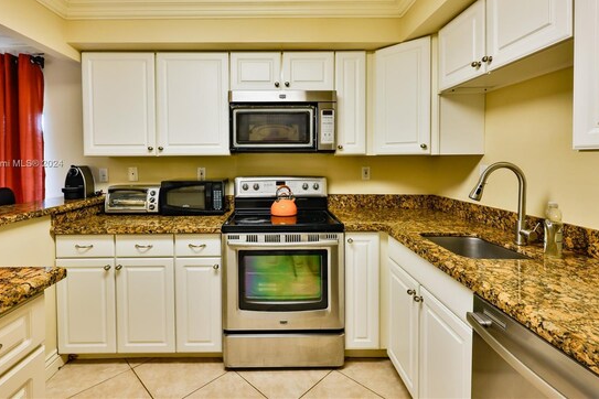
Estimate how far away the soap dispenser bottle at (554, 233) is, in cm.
122.5
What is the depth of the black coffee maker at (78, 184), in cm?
227.9
